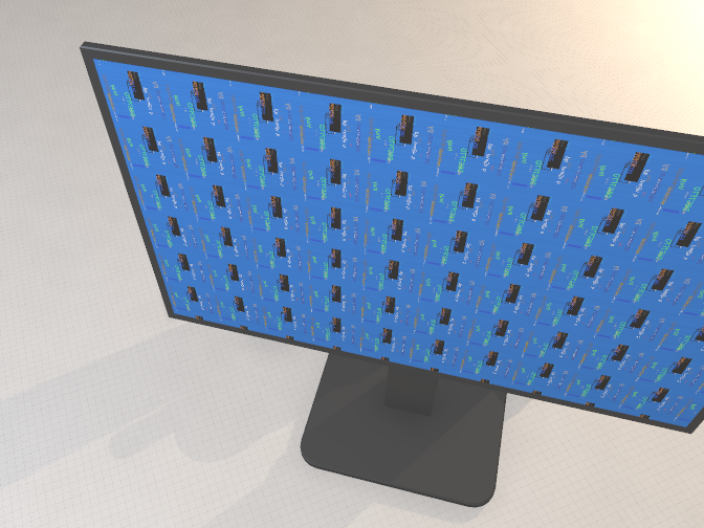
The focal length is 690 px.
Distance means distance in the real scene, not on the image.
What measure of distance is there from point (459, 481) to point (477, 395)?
11.0cm

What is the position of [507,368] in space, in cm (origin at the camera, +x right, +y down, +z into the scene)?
(15.1, 10.1, 66.8)

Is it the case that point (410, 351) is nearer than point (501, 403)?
Yes

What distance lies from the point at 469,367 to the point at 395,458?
156 millimetres

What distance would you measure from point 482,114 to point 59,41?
1119 millimetres

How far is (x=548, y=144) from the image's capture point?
1.508 ft

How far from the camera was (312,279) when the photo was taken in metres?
0.637

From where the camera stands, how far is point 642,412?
667 mm

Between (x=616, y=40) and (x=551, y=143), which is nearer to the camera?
(x=551, y=143)

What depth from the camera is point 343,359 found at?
0.845 metres

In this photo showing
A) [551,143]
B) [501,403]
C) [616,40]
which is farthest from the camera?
[616,40]

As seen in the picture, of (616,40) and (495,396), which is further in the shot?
(616,40)

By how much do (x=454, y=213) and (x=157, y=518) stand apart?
1.530 feet

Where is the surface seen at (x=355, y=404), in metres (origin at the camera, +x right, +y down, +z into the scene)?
(0.004, 0.166, 0.806)

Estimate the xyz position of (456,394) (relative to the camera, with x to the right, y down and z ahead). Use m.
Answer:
(0.124, 0.155, 0.817)

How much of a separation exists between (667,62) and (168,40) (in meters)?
0.937

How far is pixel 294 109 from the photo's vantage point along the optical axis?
0.490 meters

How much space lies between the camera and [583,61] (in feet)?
4.187

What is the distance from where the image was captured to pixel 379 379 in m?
0.828

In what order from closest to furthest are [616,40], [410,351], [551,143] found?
[551,143], [410,351], [616,40]

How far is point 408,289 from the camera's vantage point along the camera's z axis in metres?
0.614

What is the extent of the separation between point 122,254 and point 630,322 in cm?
68.2

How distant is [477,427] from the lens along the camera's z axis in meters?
0.790
